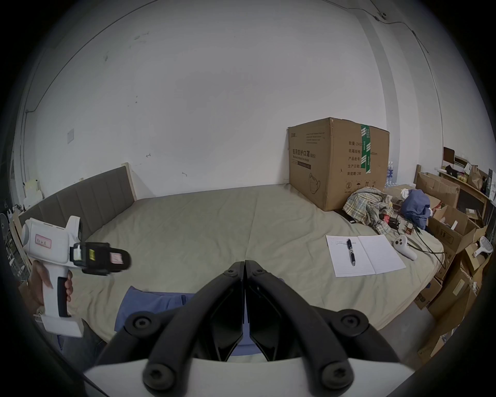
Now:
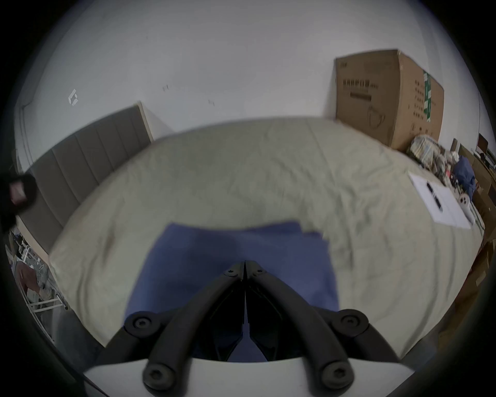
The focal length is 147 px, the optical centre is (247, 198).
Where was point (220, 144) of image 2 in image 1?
[183, 221]
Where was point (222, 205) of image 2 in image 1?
[175, 267]
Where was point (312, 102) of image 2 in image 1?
[267, 172]
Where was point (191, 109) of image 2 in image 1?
[168, 178]
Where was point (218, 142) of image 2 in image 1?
[182, 219]
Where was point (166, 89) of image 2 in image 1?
[149, 157]
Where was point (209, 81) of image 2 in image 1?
[183, 156]
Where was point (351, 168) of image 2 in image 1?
[262, 242]
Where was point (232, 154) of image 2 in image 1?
[188, 232]
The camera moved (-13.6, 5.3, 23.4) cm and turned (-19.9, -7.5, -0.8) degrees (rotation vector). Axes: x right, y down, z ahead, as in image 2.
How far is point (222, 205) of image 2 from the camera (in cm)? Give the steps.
In image 1: (175, 267)
Lens distortion: too large to triangulate
Depth by eye ≈ 25.0 cm
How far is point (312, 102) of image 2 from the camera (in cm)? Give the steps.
In image 1: (267, 172)
Lens distortion: too large to triangulate
Depth by eye ≈ 83.8 cm
